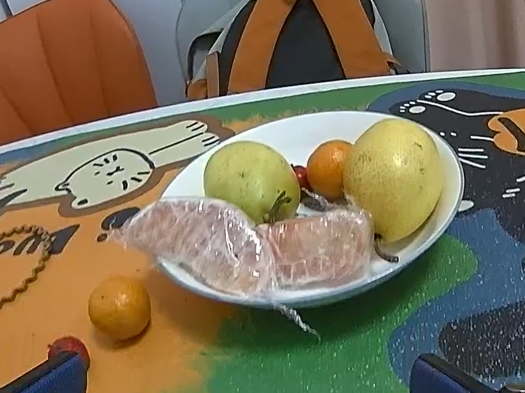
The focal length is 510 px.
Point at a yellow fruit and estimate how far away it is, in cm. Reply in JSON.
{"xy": [395, 181], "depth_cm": 27.5}
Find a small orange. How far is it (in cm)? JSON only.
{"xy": [328, 167], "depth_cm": 33.0}
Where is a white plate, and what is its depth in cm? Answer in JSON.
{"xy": [449, 201], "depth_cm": 27.9}
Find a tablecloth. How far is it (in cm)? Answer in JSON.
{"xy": [367, 384], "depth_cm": 24.1}
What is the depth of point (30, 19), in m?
1.10
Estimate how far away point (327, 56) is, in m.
0.74
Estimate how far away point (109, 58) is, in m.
1.08
